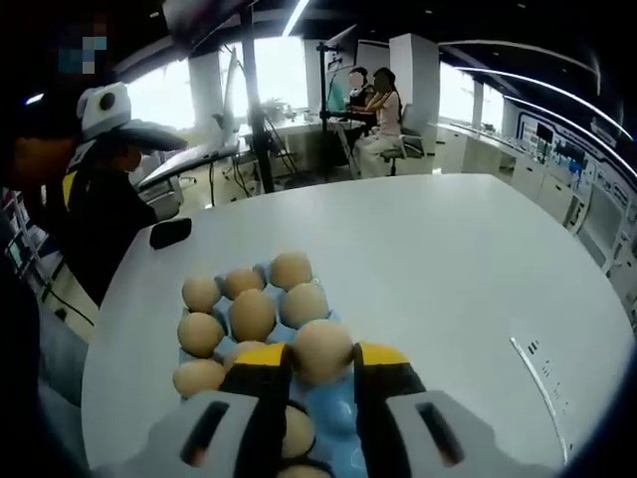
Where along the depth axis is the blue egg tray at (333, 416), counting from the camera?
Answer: 9.7 cm
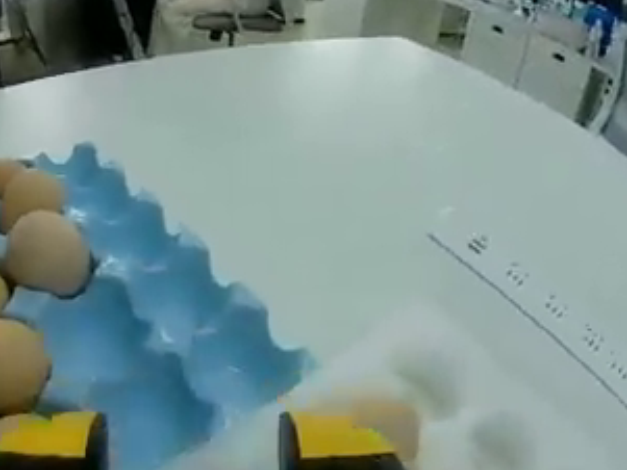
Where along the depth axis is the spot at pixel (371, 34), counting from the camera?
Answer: 288.8 cm
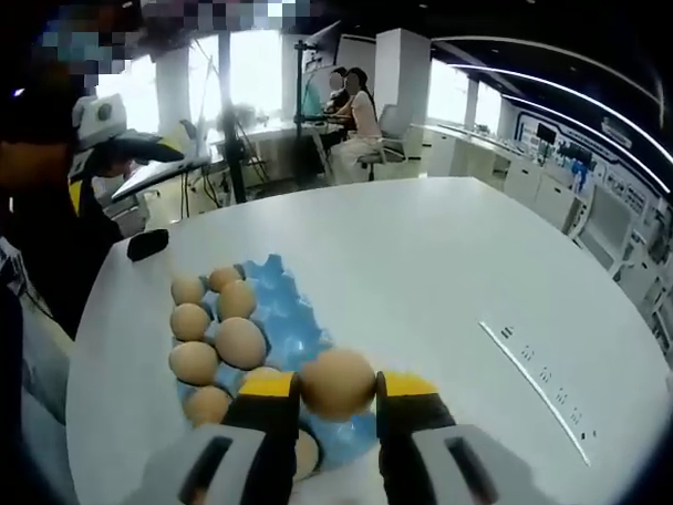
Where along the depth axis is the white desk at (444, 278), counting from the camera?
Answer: 30.2 cm
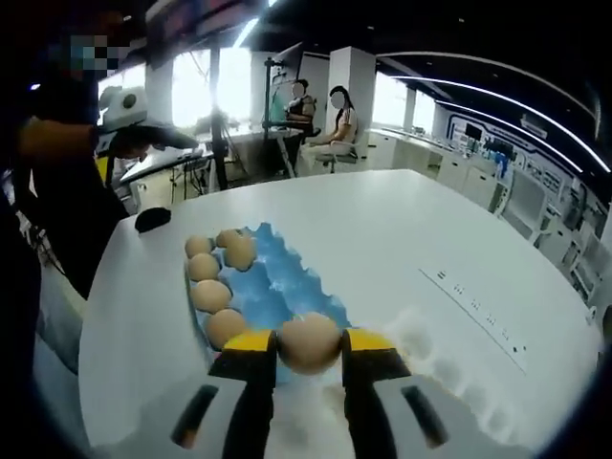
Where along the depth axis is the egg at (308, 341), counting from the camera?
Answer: 9.4 cm
